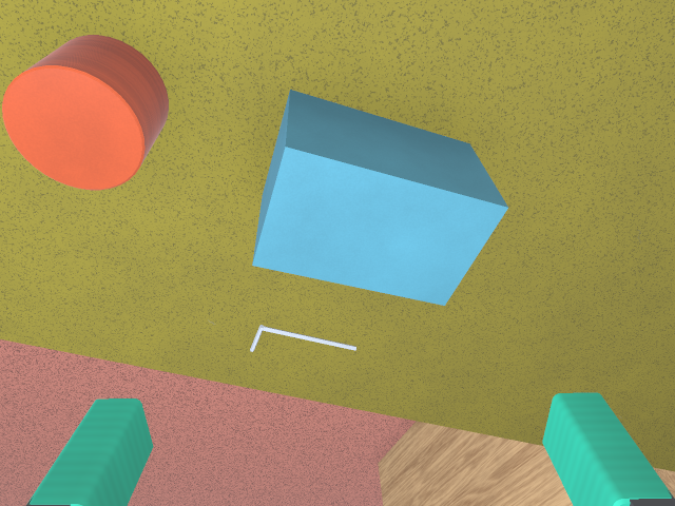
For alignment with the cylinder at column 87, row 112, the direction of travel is left.
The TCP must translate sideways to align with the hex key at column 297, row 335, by 0.03 meters to the left.
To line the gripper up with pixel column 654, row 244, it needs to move 0.20 meters to the right.
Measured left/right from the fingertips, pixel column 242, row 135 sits 0.05 meters to the left.
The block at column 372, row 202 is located 0.11 meters from the end effector's fingertips.
